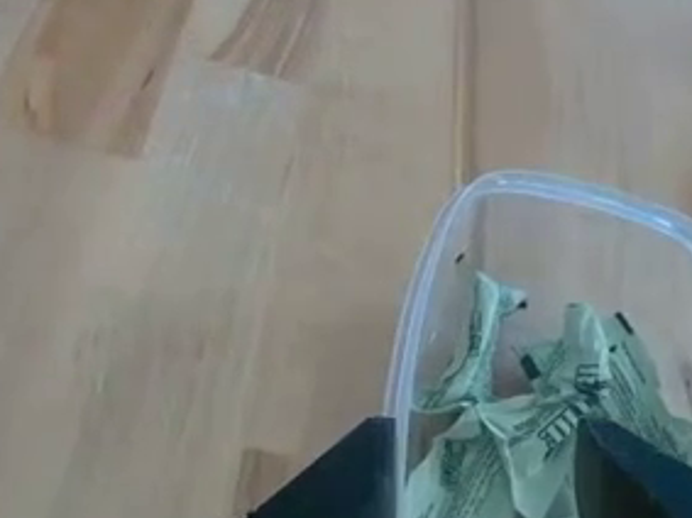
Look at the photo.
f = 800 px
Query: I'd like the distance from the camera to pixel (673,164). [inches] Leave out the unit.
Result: 11
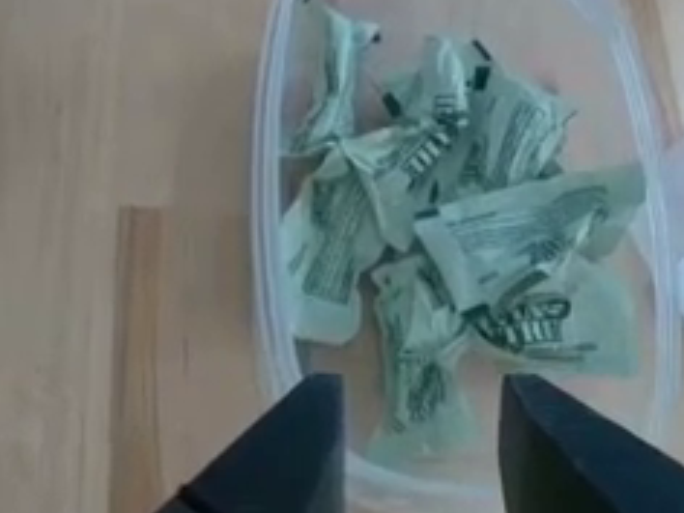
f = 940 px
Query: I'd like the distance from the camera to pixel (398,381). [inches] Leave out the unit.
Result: 9
